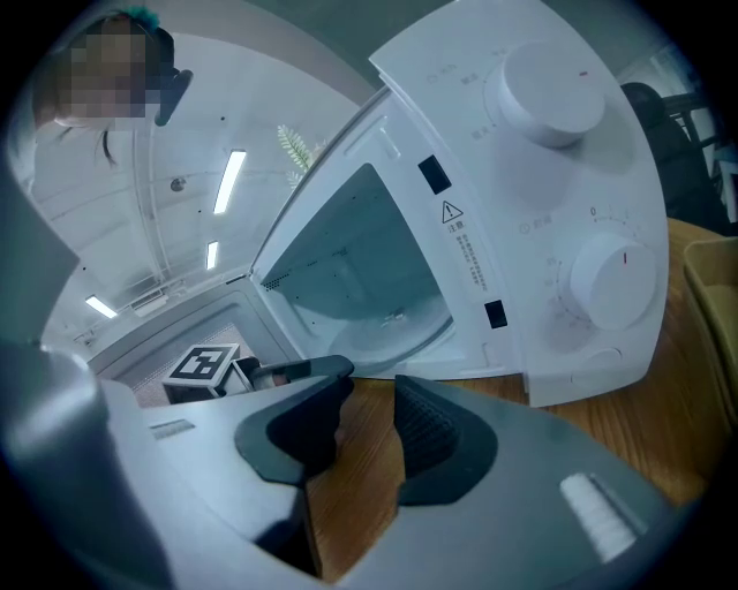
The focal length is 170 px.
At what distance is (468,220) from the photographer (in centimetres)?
9.2

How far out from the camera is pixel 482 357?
0.124 meters

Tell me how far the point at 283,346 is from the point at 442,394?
298mm

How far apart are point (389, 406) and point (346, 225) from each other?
1.008ft

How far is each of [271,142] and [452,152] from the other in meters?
3.472

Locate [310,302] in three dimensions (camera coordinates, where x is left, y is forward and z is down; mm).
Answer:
(127, 370, 25)

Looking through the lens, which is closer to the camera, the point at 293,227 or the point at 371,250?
the point at 293,227

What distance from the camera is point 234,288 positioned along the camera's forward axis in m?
0.255

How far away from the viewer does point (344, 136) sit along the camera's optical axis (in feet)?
0.341

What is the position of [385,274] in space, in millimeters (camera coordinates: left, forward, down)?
(-45, 454, -43)

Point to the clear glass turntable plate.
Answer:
[386, 333]

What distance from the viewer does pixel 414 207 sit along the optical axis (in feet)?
0.352

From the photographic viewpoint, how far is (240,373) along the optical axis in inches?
4.78

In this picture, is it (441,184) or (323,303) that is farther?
(323,303)

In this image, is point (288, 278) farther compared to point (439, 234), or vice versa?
point (288, 278)

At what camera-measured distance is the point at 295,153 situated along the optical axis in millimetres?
181

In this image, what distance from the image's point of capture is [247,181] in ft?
8.234

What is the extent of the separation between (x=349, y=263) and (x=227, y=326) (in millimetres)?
327
